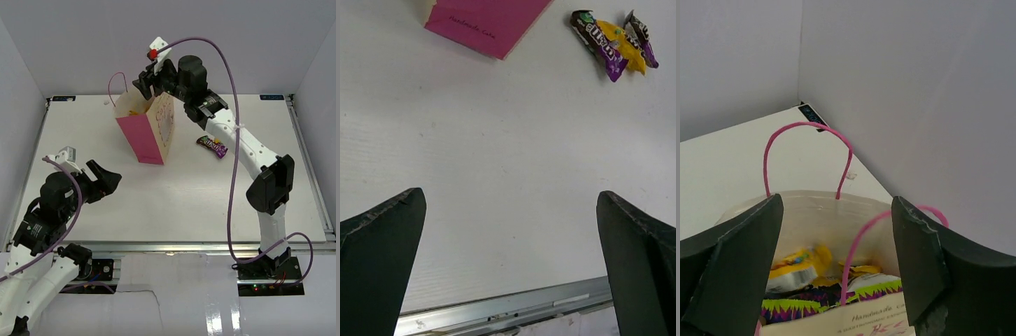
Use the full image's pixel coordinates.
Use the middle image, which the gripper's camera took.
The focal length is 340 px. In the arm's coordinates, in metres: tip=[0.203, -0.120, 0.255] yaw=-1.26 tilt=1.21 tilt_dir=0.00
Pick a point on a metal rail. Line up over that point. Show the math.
Metal rail: at (502, 314)
Going straight down, the gripper lands at: (362, 215)
Offset right in the picture ≈ 0.175 m
Offset up in the picture ≈ -0.116 m
Picture right, in the arm's axes = (cos(yaw), sin(yaw)) = (cos(-1.26), sin(-1.26)) = (0.306, -0.952)
Picture up, in the arm's axes = (-sin(yaw), cos(yaw)) = (0.952, 0.306)
Move = offset right × picture right + offset up × picture up = 0.175 × (0.306, -0.952) + (-0.116) × (0.952, 0.306) = (-0.057, -0.202) m
New position = tip + move = (0.203, -0.120) + (-0.057, -0.202) = (0.146, -0.322) m
Length of the move = √((-0.057)² + (-0.202)²) = 0.210 m
Lined up already (within 0.02 m)? 0.210 ≥ 0.02, so no
